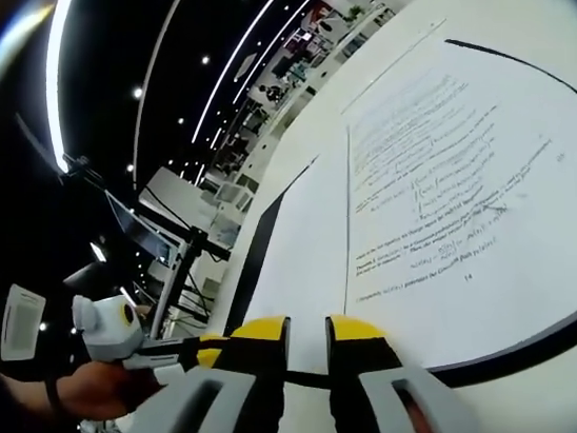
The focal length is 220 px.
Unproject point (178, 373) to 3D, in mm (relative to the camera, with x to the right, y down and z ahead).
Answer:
(-114, 155, 161)

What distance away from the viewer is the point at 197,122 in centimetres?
493.3

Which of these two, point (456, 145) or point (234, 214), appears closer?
point (456, 145)

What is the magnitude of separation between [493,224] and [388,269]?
6.2cm

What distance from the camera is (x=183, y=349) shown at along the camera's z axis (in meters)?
0.21

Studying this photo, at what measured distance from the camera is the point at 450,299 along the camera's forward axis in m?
0.07

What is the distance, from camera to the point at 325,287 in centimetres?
15.6

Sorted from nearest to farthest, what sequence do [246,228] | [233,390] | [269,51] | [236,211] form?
[233,390] < [246,228] < [236,211] < [269,51]

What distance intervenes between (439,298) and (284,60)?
5.92 metres

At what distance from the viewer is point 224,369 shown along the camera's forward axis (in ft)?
0.20

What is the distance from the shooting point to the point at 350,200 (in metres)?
0.19

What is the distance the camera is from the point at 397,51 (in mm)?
300

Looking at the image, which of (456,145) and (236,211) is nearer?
(456,145)

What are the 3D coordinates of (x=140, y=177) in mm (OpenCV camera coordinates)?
(-3225, -857, 4018)

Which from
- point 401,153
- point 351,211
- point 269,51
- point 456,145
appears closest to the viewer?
point 456,145

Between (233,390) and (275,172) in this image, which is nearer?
(233,390)

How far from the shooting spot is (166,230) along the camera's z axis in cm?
61.2

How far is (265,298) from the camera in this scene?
9.68 inches

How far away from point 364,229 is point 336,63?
2.25m

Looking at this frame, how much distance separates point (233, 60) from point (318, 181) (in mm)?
5506

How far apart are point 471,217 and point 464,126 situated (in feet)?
0.22

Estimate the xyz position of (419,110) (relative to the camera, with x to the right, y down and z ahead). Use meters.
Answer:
(0.111, -0.093, 0.151)

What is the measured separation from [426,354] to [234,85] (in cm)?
635.2
